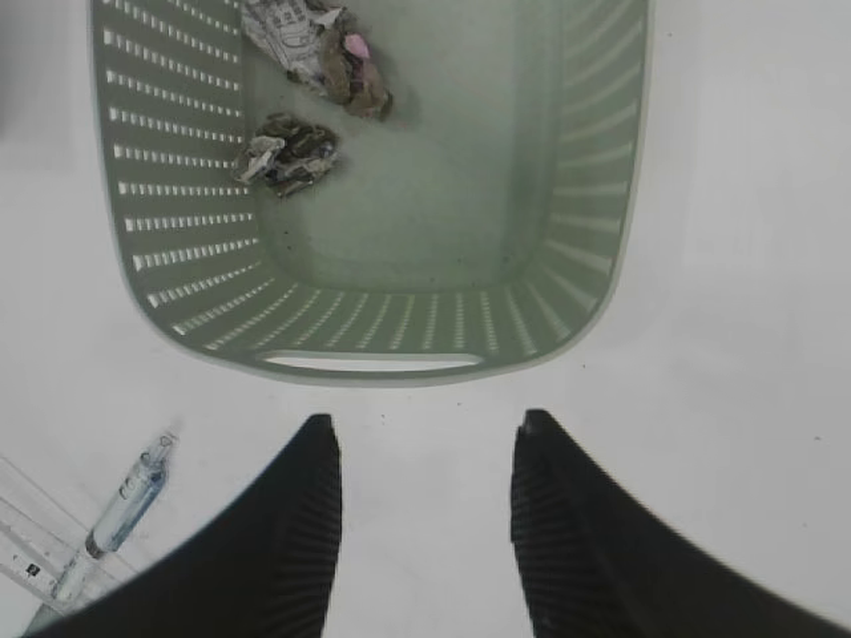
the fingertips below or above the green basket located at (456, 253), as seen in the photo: below
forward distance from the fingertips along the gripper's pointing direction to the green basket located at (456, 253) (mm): 159
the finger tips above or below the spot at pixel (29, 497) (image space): above
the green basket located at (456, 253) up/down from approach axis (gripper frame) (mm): down: 26
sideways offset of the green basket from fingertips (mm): right: 18
